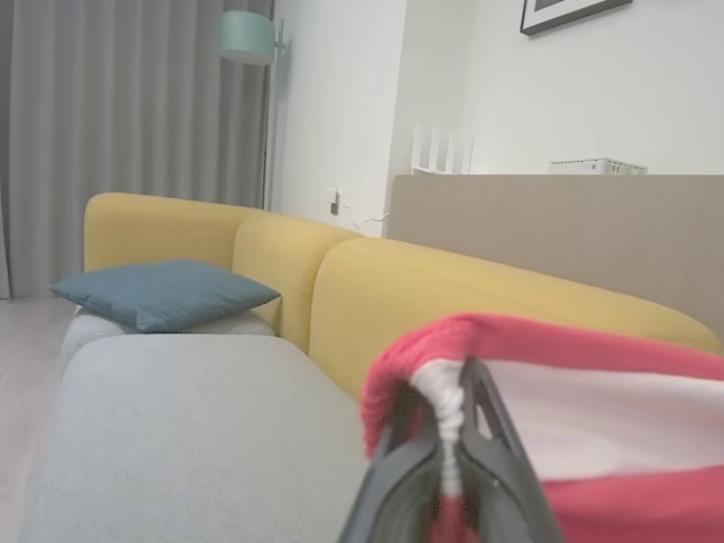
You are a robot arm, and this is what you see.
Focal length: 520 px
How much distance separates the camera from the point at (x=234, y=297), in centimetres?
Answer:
168.1 cm or so.
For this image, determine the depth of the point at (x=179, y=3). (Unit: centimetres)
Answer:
Roughly 341.5 cm from the viewpoint.
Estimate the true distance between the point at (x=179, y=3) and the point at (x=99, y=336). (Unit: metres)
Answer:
It's about 2.652 m.
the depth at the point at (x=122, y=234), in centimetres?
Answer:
I'd say 262.0 cm.
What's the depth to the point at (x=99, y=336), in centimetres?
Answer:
Roughly 147.2 cm from the viewpoint.
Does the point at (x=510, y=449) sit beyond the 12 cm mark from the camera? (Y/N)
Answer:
N
